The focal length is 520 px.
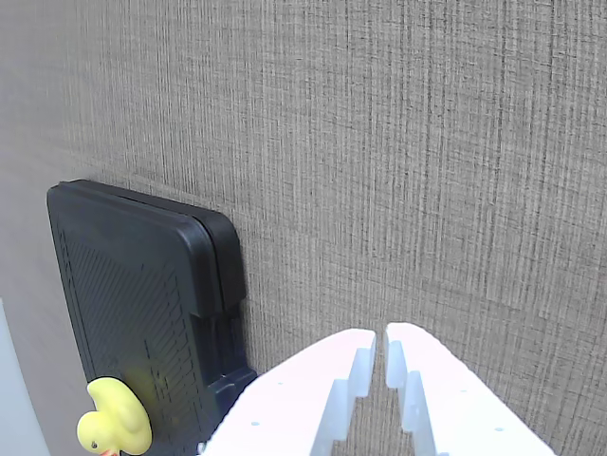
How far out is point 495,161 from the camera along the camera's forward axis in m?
0.109

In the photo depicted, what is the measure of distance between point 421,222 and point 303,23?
0.197 feet

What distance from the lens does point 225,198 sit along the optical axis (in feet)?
0.533

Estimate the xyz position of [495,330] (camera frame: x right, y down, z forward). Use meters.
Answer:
(0.038, 0.026, 0.120)

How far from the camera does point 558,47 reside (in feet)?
0.302

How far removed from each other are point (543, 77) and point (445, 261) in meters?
0.051

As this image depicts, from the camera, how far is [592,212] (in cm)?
9.8

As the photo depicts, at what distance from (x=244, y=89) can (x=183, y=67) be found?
3.1 centimetres

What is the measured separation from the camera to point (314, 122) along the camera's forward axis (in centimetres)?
13.5

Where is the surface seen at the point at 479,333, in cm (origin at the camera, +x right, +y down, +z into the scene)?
(3.4, 2.7, 12.4)

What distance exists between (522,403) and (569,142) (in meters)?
0.068

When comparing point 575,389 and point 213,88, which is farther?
point 213,88

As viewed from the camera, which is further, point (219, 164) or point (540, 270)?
point (219, 164)

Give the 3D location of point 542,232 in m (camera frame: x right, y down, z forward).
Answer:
(0.044, 0.002, 0.107)

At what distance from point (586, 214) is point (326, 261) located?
0.073m

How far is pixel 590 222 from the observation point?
0.099 m

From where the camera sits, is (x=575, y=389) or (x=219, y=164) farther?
(x=219, y=164)

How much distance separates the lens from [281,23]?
132 millimetres

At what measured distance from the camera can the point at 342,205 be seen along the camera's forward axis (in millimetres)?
137

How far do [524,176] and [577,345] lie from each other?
42 millimetres

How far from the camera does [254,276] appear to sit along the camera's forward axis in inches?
6.42
